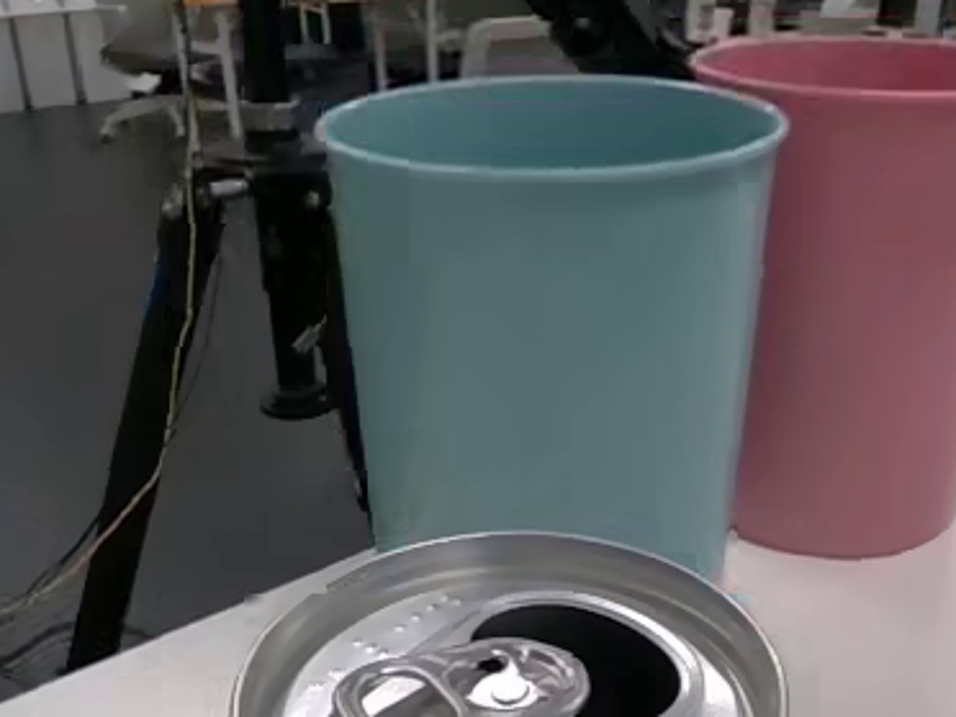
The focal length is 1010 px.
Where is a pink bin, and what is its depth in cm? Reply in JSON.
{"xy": [898, 227], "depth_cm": 40.8}
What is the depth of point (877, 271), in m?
0.419
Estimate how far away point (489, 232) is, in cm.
29.6
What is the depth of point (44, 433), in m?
2.394
